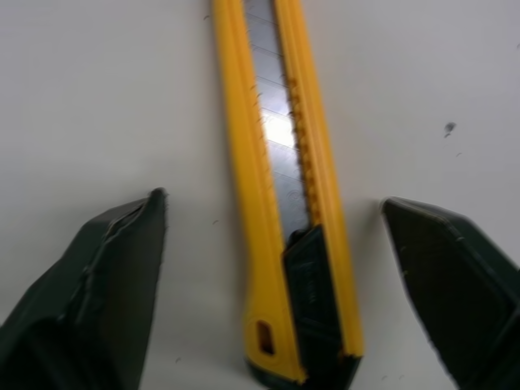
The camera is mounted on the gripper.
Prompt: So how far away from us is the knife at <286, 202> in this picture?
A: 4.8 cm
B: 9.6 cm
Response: B

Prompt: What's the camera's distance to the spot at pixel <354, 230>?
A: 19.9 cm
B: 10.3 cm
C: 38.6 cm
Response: B

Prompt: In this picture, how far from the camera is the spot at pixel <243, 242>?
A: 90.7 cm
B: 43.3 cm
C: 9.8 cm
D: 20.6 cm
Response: C

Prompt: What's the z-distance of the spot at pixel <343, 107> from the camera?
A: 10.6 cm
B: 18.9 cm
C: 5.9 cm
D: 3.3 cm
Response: A

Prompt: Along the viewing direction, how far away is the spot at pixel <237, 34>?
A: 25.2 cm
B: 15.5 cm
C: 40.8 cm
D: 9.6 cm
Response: D

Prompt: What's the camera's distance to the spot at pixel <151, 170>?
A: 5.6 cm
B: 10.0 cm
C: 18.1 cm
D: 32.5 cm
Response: B

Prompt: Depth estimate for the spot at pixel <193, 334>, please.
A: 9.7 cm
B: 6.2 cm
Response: A

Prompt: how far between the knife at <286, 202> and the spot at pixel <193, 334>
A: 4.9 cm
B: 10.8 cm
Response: A

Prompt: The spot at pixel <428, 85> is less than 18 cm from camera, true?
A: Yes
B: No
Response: A

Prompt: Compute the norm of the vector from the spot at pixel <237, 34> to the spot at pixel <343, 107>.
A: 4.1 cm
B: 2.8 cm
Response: A

